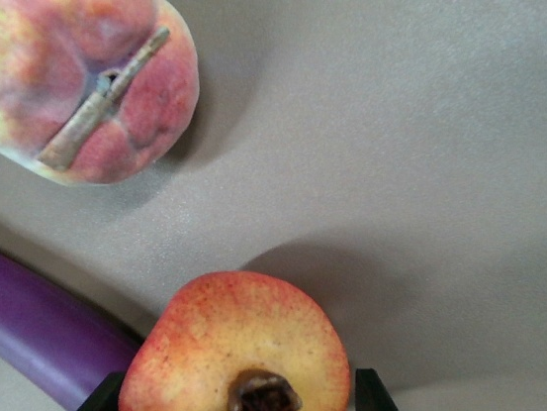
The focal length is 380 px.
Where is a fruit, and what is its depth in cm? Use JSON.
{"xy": [209, 401], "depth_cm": 9.8}
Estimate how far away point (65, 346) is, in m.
0.156
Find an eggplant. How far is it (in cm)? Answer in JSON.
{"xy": [54, 337], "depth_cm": 15.7}
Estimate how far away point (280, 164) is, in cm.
15.5
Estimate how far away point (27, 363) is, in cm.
15.6
